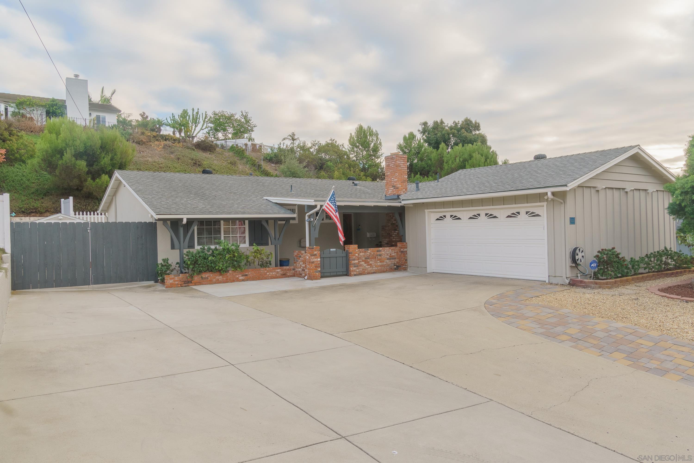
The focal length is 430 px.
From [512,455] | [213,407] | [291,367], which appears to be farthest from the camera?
[291,367]

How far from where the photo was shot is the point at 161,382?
475cm

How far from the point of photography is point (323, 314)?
8.55 m

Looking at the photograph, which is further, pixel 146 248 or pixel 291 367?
pixel 146 248

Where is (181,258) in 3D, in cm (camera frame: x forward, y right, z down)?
(1286, -499, 83)

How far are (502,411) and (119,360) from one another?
4655 mm

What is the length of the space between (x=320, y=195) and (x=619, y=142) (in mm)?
13845

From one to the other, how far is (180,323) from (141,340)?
1.22m

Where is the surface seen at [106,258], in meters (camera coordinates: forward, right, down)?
(12.71, -7.16, 0.80)

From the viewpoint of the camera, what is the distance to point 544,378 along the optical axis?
5113 mm

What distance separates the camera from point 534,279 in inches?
468

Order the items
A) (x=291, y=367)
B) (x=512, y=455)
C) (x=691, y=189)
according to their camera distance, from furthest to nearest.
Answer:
1. (x=691, y=189)
2. (x=291, y=367)
3. (x=512, y=455)

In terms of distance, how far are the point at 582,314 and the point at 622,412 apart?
406 centimetres

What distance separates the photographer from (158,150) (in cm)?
3931

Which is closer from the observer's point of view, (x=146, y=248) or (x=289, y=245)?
(x=146, y=248)

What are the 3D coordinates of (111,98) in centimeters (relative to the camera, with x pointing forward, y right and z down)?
(5019, -2774, -1566)

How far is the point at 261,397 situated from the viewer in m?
4.39

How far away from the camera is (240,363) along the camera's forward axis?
5.51 meters

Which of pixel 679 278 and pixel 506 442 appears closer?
pixel 506 442

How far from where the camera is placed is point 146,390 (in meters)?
4.48

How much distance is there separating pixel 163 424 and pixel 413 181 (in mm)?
33394

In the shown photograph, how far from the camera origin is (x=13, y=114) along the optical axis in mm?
37875

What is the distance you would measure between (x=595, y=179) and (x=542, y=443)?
10380mm
